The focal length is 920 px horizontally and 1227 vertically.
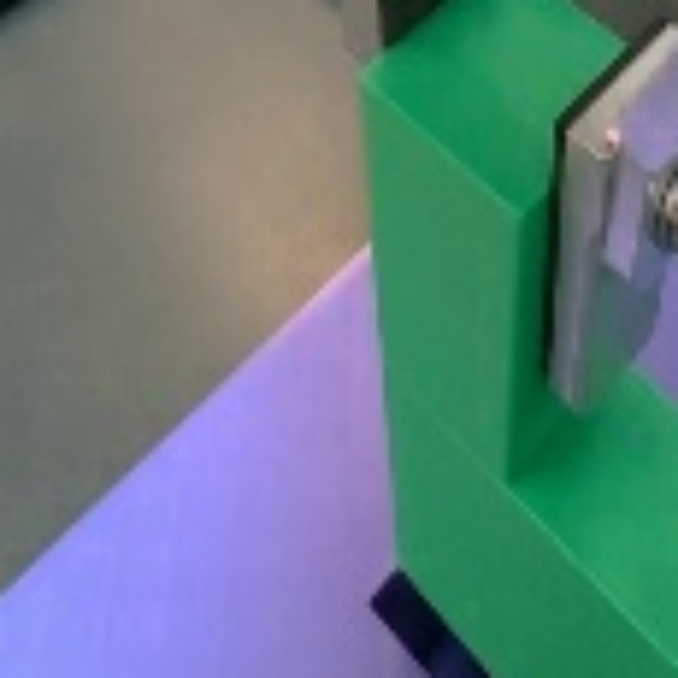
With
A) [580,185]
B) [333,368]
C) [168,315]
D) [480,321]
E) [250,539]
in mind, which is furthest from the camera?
[168,315]

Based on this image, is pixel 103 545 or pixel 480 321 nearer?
pixel 480 321

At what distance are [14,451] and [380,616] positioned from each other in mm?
150

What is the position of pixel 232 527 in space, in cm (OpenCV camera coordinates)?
(-2.5, 3.4, 22.4)

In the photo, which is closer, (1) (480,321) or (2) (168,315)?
(1) (480,321)

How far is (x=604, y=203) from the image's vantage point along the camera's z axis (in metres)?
0.112

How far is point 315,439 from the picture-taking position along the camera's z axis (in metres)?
0.234

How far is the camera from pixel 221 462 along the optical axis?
9.20 inches

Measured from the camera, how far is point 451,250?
0.436ft

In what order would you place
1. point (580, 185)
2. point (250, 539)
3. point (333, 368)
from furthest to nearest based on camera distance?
point (333, 368)
point (250, 539)
point (580, 185)

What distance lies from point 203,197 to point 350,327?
12.7 cm

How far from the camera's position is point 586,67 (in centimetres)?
13.0

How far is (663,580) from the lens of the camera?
141mm

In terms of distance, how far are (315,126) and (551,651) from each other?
239 mm

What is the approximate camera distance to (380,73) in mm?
134

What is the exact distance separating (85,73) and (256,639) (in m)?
0.250

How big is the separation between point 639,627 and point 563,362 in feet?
0.114

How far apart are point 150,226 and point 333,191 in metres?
0.068

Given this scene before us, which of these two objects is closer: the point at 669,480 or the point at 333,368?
the point at 669,480

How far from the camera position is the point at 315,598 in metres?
0.212

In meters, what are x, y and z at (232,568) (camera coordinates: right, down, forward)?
(-0.024, 0.041, 0.218)

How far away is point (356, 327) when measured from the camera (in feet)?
0.824

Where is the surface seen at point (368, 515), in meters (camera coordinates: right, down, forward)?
(0.007, 0.032, 0.221)
